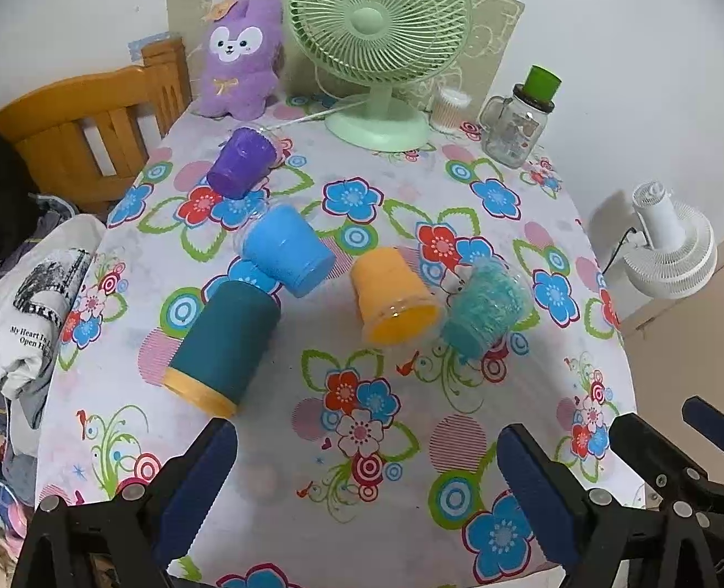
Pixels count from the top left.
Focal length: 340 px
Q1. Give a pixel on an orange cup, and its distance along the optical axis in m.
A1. <393, 296>, 0.271 m

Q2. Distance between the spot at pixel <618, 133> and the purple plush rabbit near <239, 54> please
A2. around 0.774 m

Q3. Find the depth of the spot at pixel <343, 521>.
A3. around 0.232 m

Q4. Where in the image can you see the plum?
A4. I can't see the plum here.

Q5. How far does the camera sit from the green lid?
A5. around 0.391 m

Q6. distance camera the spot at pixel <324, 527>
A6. around 0.227 m

